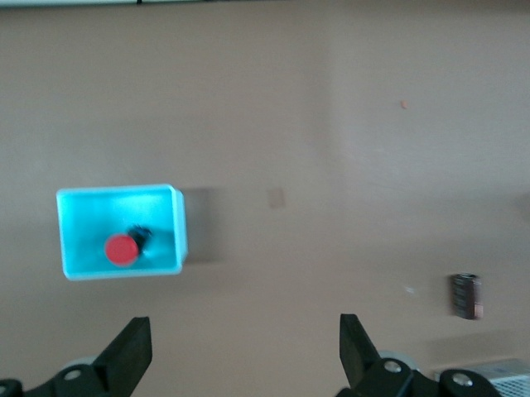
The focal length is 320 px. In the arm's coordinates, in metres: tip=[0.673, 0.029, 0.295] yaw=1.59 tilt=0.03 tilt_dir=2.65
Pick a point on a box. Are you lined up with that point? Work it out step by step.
Box: at (176, 223)
Going straight down, the gripper lands at: (257, 232)
Error right in the image ≈ -0.100 m
Error up in the image ≈ 0.023 m
Image right, in the arm's axes = (cos(yaw), sin(yaw)) = (cos(1.59), sin(1.59)) = (-0.019, 1.000)
Image up, in the arm's axes = (-sin(yaw), cos(yaw)) = (-1.000, -0.019)
Move = error right · image right + error up · image up = -0.100 · (-0.019, 1.000) + 0.023 · (-1.000, -0.019) = (-0.021, -0.100) m
New position = tip + move = (0.673, 0.029) + (-0.021, -0.100) = (0.652, -0.071) m
Distance to move = √((-0.021)² + (-0.100)²) = 0.102 m
Lined up (within 0.02 m)? 0.102 ≥ 0.02, so no
